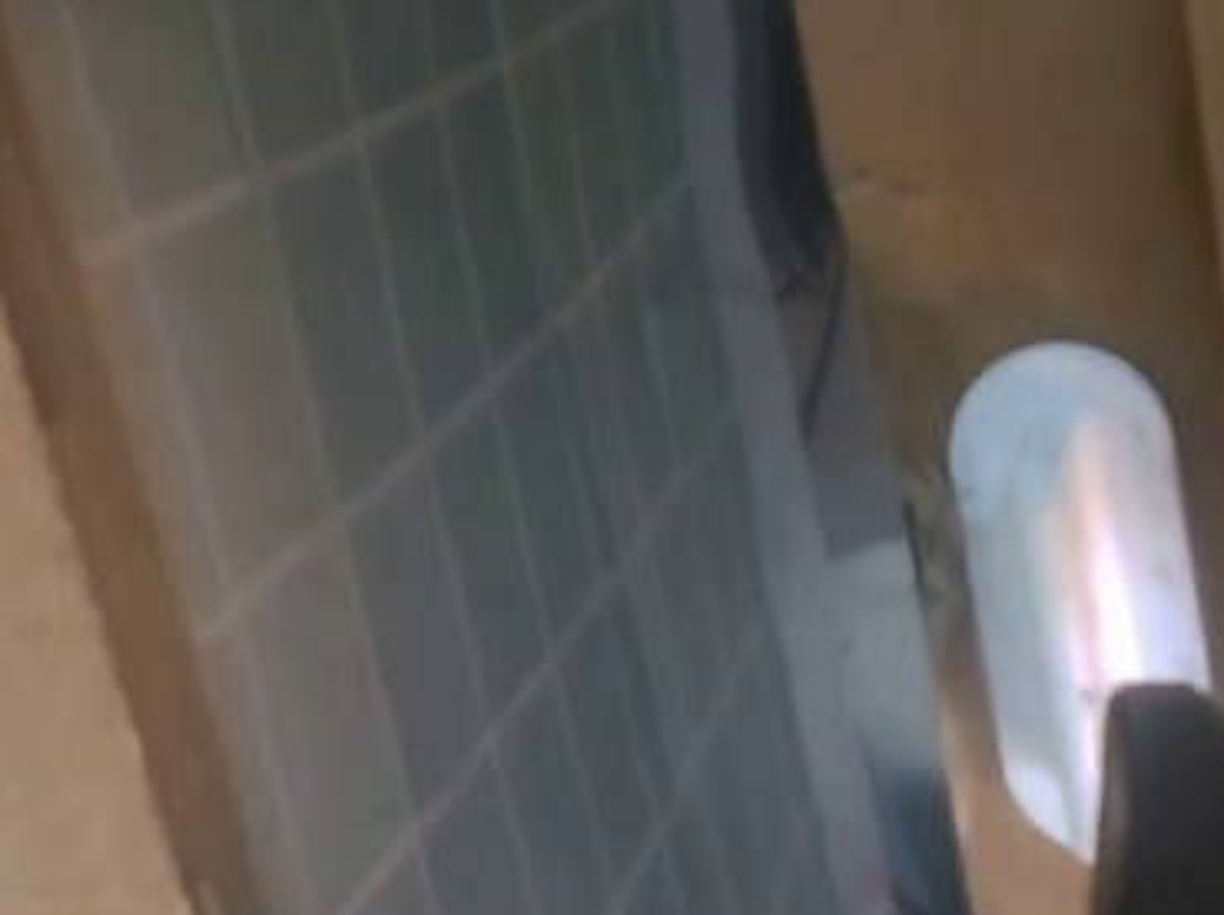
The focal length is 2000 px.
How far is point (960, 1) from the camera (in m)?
0.138
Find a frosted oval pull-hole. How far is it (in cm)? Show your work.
Location: (1063, 528)
Edge pixels: (972, 615), (1194, 578)
Size in pixels = √((1194 - 972)² + (615 - 578)²) = 225 px
True size ≈ 1.6 cm
Depth = focal length × true size / size in pixels = 2000 × 1.6 / 225 = 14.2 cm
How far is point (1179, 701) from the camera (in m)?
0.110
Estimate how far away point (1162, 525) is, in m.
0.144
